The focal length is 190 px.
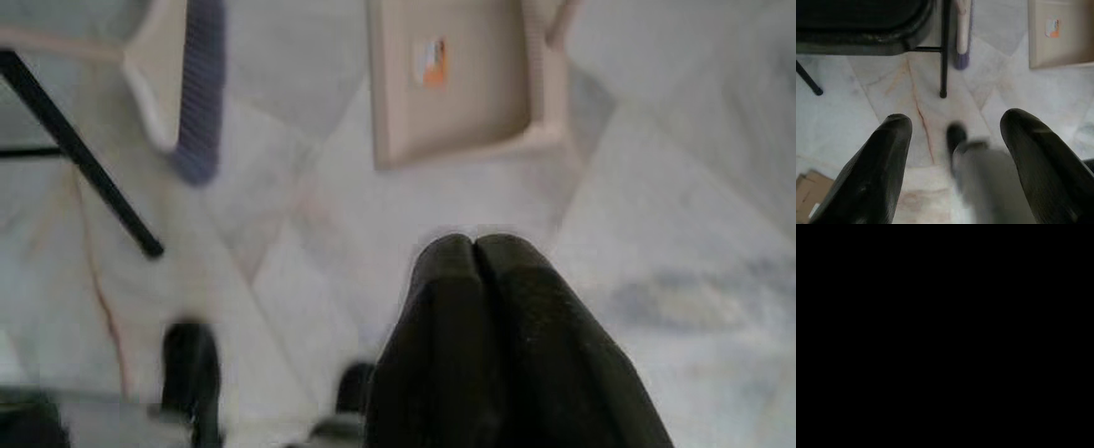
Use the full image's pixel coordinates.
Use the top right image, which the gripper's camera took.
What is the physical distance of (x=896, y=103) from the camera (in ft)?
2.069

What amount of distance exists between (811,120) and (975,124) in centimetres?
55.3

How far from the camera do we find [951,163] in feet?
2.073

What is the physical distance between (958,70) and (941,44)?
205mm

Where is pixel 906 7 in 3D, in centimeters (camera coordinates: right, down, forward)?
(-5.0, -12.4, 21.8)

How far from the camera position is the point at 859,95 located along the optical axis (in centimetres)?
62.7

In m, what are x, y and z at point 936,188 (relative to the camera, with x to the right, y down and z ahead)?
(-0.040, 0.252, 0.630)

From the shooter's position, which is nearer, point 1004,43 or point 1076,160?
point 1076,160

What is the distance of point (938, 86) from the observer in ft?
2.090

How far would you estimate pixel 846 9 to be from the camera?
21.2 cm

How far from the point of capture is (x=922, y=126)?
633 millimetres

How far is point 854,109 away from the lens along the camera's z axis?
0.626 meters

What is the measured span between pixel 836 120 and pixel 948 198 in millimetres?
457

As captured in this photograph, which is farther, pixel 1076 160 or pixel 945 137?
pixel 945 137

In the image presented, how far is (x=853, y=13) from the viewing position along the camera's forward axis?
212 mm

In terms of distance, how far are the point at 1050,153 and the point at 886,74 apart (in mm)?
635

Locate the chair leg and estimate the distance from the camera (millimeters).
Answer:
[943, 56], 476 millimeters
